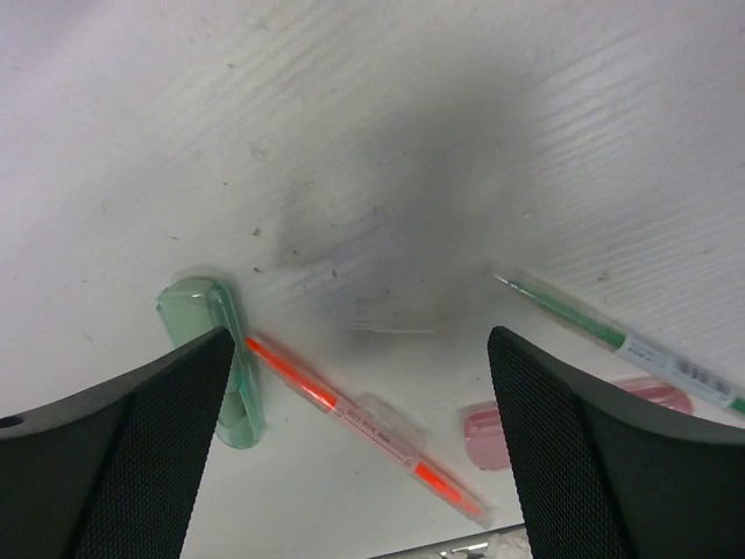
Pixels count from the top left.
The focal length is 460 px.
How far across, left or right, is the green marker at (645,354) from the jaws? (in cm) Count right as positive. 10.4
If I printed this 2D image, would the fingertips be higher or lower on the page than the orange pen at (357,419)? Higher.
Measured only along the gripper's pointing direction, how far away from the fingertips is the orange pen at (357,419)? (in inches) 0.2
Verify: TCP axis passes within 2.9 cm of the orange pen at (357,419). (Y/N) N.
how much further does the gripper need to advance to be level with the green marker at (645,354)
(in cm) 0.8
